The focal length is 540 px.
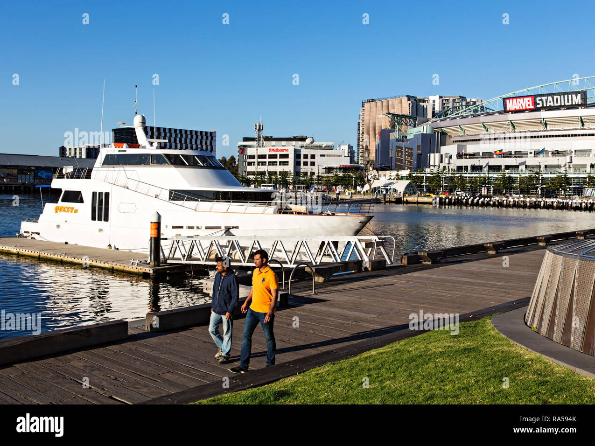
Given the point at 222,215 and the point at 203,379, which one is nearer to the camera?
the point at 203,379

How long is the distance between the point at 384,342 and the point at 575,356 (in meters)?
3.15

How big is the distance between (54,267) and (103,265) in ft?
12.0

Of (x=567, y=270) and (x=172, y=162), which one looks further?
(x=172, y=162)

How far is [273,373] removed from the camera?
8.22 m

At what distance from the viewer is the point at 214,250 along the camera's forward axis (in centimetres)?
2766

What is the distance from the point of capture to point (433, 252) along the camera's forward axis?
21.9m

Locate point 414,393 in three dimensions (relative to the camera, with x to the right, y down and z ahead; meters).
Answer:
(1.47, 2.14, 6.71)

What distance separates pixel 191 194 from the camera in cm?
2981

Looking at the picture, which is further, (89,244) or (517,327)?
(89,244)

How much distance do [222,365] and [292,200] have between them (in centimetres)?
2040

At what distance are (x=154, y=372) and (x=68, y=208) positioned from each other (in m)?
28.2

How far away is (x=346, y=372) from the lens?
7861mm

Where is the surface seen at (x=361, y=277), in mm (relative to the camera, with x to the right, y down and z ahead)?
(2132, 1817, 17739)

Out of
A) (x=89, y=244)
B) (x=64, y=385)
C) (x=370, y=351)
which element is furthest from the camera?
(x=89, y=244)

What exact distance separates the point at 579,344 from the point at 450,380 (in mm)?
2661

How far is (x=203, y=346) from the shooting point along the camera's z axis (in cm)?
989

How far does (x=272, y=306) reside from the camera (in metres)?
8.64

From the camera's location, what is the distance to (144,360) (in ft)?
29.6

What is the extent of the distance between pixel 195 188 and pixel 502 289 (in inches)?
743

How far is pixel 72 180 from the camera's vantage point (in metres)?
33.2
